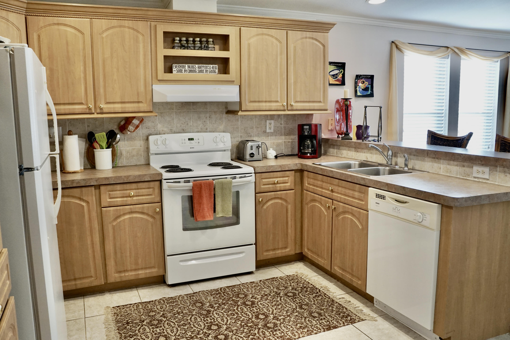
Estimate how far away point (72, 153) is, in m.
3.080
